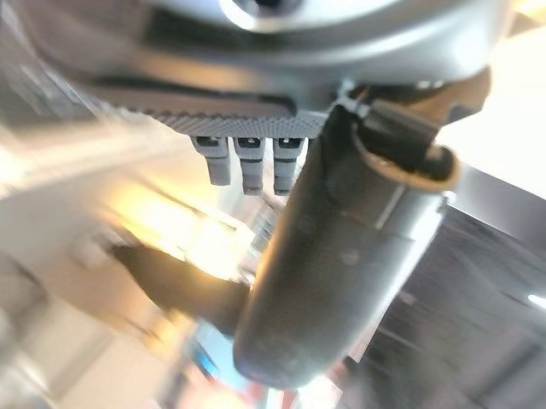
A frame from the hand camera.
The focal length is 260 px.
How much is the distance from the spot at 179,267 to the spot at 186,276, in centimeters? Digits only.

0.8

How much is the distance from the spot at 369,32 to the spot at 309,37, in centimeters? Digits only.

1.1

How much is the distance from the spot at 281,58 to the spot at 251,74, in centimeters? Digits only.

0.7

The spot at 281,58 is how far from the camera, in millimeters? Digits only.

50

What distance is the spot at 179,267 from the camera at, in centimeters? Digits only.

12.8

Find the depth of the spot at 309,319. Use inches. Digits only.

2.9

